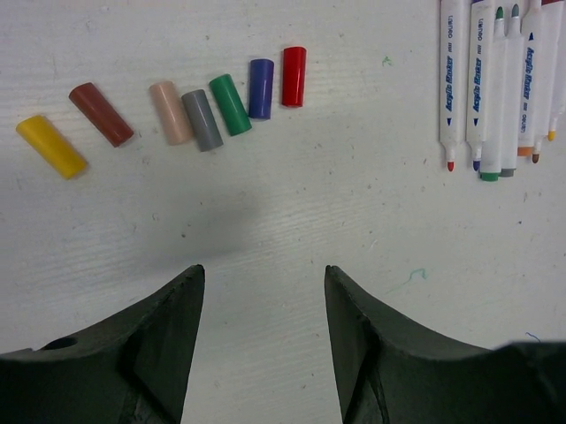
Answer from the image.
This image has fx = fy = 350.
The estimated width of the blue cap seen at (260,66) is 12mm.
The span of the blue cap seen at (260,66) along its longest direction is 30mm.
